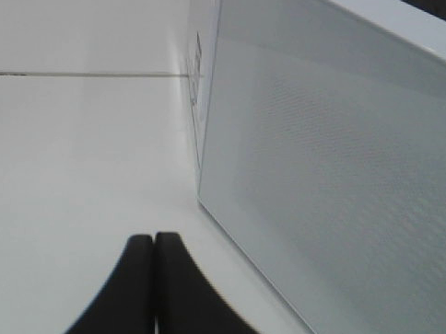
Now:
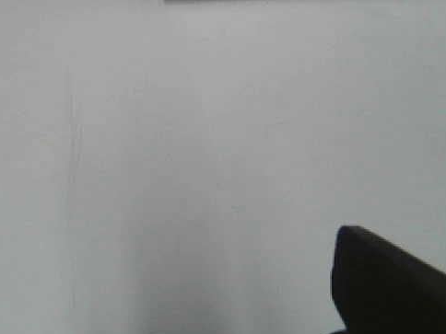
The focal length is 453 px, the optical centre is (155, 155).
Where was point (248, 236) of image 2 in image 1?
out of view
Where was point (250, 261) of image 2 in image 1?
out of view
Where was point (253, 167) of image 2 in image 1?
out of view
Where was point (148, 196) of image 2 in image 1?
out of view
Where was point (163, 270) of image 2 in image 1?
out of view
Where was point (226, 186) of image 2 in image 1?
out of view
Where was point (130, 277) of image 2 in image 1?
out of view
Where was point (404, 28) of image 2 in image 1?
out of view
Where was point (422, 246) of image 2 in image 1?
out of view
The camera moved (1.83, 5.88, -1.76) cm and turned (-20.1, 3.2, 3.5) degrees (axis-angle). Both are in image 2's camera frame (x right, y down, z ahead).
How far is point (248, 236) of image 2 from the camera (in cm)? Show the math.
Match in image 1: out of view, so can't triangulate
Estimated depth ≈ 34.8 cm
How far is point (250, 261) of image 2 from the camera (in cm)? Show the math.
Match in image 1: out of view, so can't triangulate
Estimated depth ≈ 33.9 cm
